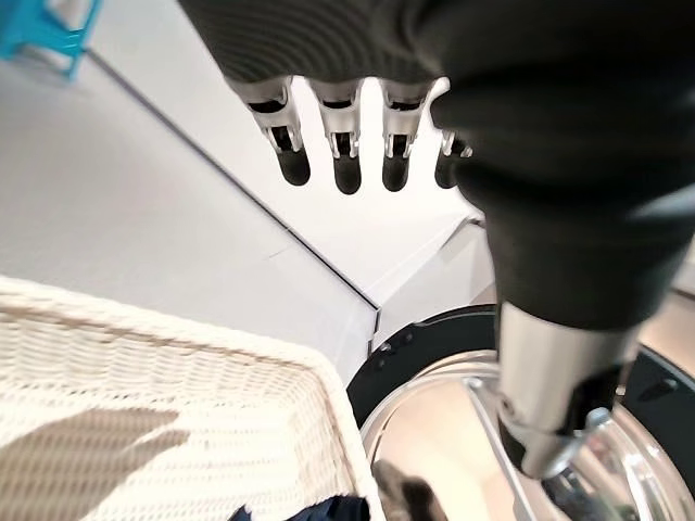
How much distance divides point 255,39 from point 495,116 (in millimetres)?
52

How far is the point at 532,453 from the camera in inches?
3.38

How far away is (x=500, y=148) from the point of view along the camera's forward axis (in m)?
0.053

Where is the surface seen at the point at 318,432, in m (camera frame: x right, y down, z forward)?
(-0.032, 0.135, 0.300)

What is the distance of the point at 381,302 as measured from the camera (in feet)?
5.075

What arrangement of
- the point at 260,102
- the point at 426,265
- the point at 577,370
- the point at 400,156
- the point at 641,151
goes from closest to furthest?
1. the point at 641,151
2. the point at 577,370
3. the point at 260,102
4. the point at 400,156
5. the point at 426,265

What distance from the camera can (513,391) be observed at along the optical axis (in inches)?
3.07

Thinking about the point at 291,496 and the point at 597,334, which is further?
the point at 291,496

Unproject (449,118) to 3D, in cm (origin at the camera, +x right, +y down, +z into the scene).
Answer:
(1.6, -2.7, 5.8)

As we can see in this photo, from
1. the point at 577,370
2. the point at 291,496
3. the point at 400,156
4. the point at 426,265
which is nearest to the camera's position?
the point at 577,370

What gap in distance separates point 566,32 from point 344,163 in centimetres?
14.5

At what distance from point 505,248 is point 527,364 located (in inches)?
1.06

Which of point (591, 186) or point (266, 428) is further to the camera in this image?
point (266, 428)

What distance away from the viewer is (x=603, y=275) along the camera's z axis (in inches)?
2.13

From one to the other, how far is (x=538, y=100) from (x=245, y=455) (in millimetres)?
298

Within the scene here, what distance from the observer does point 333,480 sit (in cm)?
27.9

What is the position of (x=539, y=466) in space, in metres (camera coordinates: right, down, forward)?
(0.048, 0.048, 0.089)

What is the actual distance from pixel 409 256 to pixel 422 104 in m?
1.360

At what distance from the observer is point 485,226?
64 mm

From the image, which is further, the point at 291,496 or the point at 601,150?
the point at 291,496

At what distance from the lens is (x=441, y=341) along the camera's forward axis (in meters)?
0.426

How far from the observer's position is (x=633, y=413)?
0.972 feet

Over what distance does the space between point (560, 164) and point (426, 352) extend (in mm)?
402
